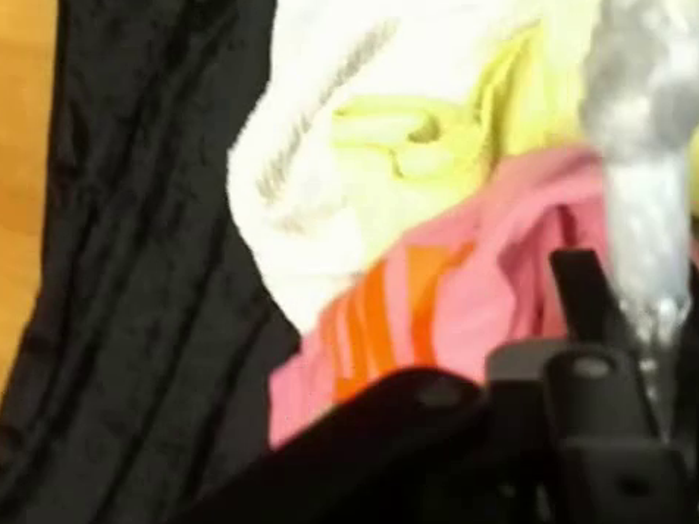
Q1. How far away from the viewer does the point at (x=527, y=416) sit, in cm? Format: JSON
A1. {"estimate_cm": 12.7}

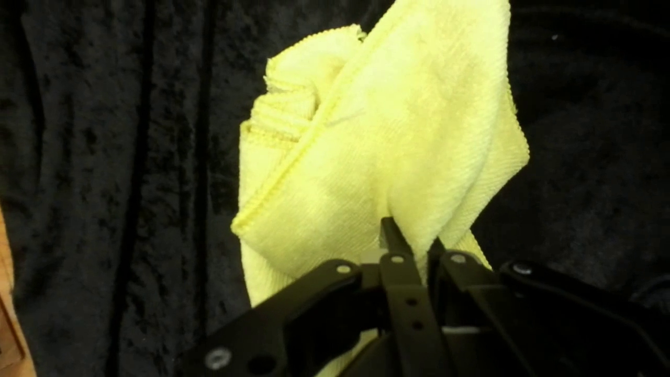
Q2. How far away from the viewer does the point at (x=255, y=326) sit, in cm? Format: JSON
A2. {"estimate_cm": 9.4}

